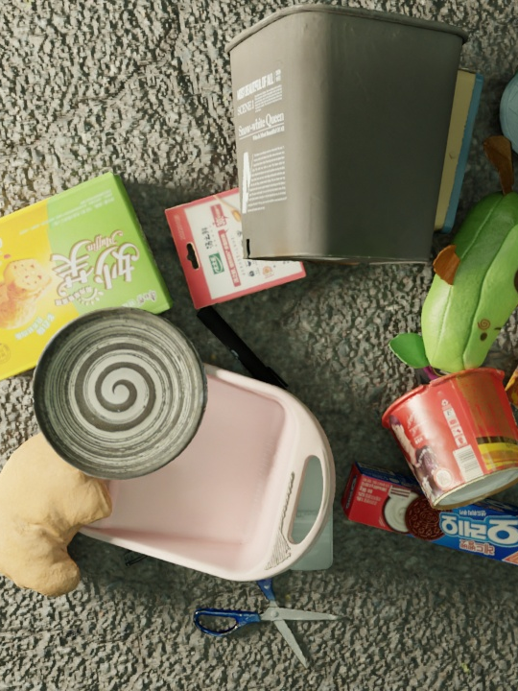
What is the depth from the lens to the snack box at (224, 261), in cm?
95.8
